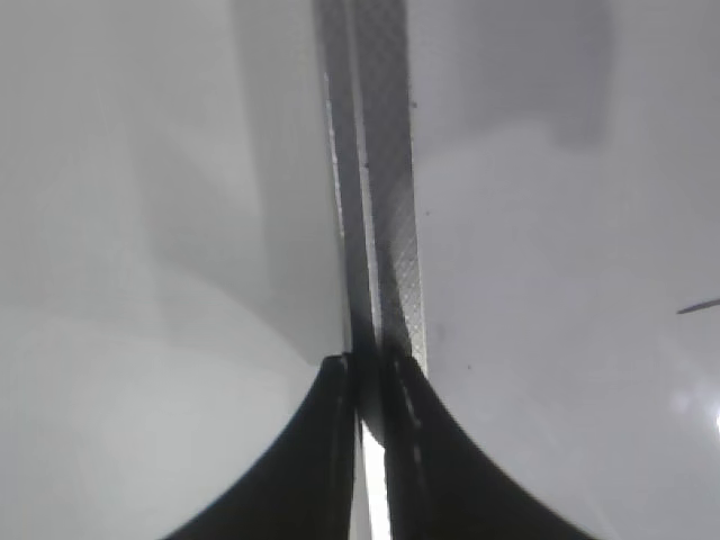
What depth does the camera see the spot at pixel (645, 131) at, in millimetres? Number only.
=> 120
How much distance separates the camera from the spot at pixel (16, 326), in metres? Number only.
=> 0.120
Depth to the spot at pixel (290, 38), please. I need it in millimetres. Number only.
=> 107
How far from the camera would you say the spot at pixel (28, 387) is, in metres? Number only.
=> 0.124
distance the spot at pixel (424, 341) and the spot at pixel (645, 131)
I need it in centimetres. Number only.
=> 6.6
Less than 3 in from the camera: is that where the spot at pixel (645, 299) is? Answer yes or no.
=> No
